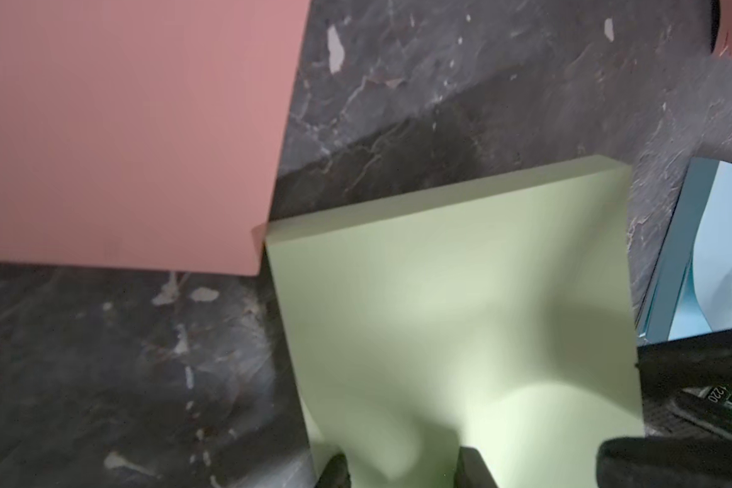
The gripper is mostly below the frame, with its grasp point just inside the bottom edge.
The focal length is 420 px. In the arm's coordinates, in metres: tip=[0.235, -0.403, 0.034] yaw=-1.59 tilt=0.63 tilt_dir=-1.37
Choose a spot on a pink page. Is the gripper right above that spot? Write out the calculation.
Pink page: at (55, 35)
Where the gripper would land: (404, 480)
Offset right in the picture ≈ -0.045 m
Offset up in the picture ≈ 0.084 m
Picture right, in the arm's axes = (cos(yaw), sin(yaw)) = (cos(-1.59), sin(-1.59)) = (-0.019, -1.000)
Picture up, in the arm's axes = (-sin(yaw), cos(yaw)) = (1.000, -0.019)
Move = offset right × picture right + offset up × picture up = -0.045 × (-0.019, -1.000) + 0.084 × (1.000, -0.019) = (0.085, 0.043) m
New position = tip + move = (0.235, -0.403) + (0.085, 0.043) = (0.320, -0.360) m
Distance to move = √(0.085² + 0.043²) = 0.095 m
Lined up (within 0.02 m)? 0.095 ≥ 0.02, so no
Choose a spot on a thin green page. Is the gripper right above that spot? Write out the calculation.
Thin green page: at (457, 298)
Where the gripper would land: (404, 480)
Offset right in the picture ≈ 0.009 m
Offset up in the picture ≈ 0.042 m
Picture right, in the arm's axes = (cos(yaw), sin(yaw)) = (cos(-1.59), sin(-1.59)) = (-0.019, -1.000)
Picture up, in the arm's axes = (-sin(yaw), cos(yaw)) = (1.000, -0.019)
Move = offset right × picture right + offset up × picture up = 0.009 × (-0.019, -1.000) + 0.042 × (1.000, -0.019) = (0.042, -0.010) m
New position = tip + move = (0.235, -0.403) + (0.042, -0.010) = (0.277, -0.413) m
Distance to move = √(0.042² + (-0.010)²) = 0.043 m
Lined up (within 0.02 m)? 0.043 ≥ 0.02, so no
